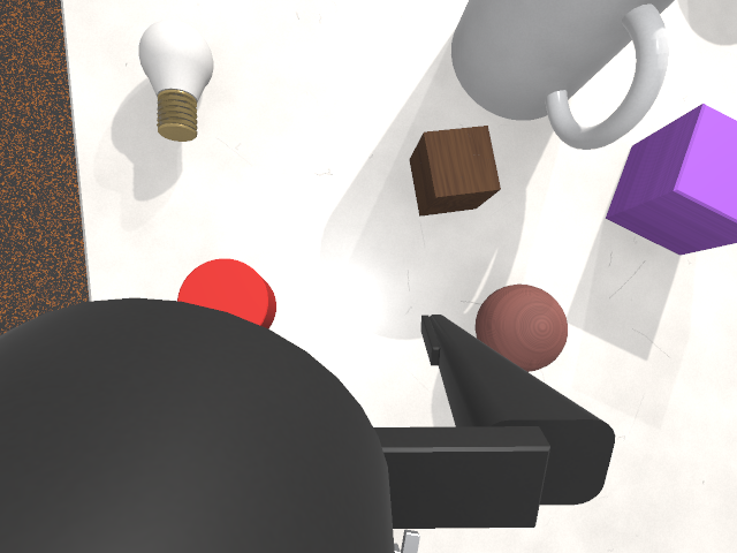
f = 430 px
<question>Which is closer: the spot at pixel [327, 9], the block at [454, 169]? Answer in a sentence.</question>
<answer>It looks like the block at [454, 169] is nearer.</answer>
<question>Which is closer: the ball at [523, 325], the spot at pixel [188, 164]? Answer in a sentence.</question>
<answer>It looks like the ball at [523, 325] is nearer.</answer>
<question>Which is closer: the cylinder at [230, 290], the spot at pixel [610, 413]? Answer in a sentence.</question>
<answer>It looks like the cylinder at [230, 290] is nearer.</answer>
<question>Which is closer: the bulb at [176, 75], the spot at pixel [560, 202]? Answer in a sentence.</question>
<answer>It looks like the bulb at [176, 75] is nearer.</answer>
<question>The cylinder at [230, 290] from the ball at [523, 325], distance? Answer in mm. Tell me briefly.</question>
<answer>Around 119 mm.</answer>
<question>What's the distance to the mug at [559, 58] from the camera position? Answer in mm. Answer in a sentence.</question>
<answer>It's about 180 mm away.</answer>
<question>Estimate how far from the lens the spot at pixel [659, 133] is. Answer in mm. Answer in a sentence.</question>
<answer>I'd say 216 mm.</answer>
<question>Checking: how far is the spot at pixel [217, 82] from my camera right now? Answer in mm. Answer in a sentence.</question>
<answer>It's about 214 mm away.</answer>
